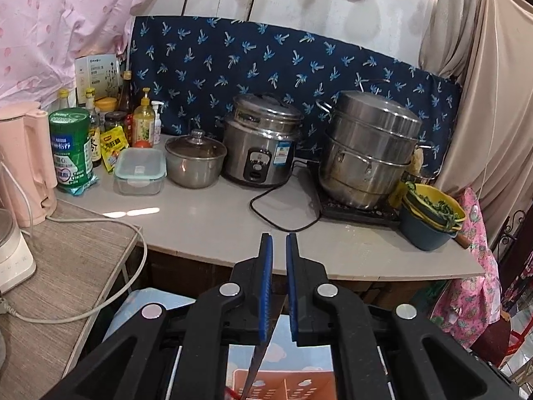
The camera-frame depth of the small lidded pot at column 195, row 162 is 674 mm.
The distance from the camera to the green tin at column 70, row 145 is 457 mm.
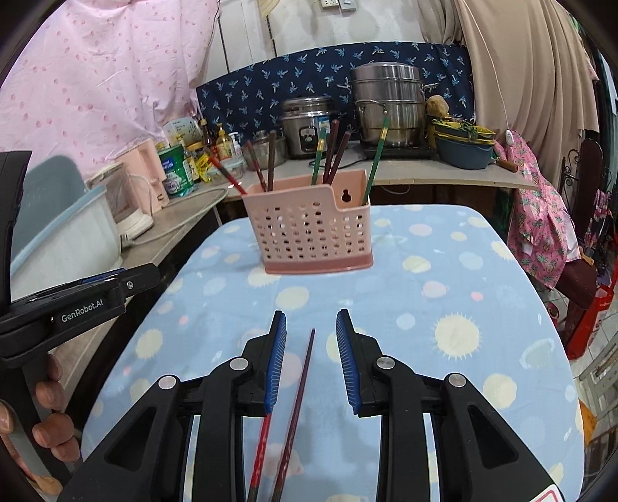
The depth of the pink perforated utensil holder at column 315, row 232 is 348 mm.
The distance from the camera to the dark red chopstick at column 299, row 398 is 224 mm.
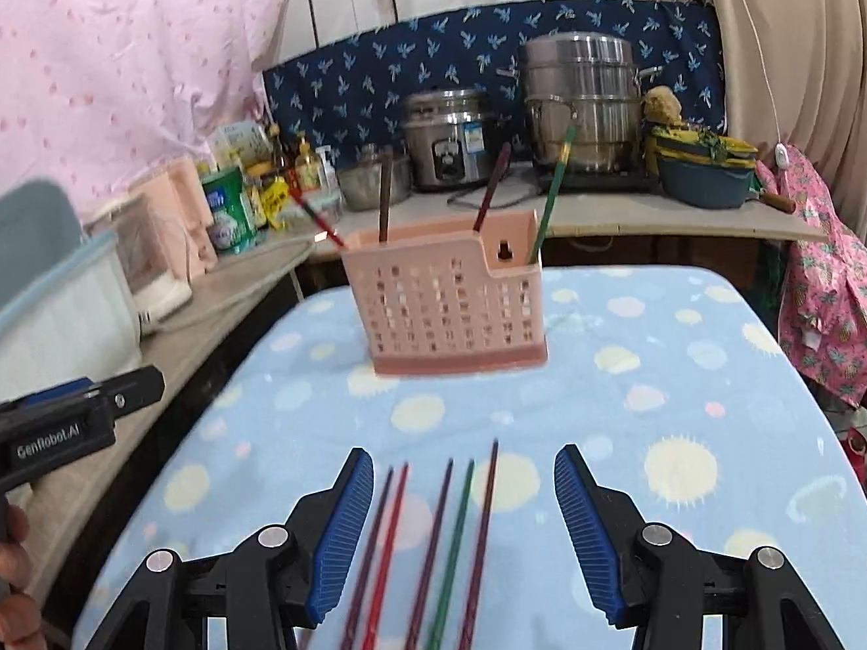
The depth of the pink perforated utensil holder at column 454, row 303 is 372 mm.
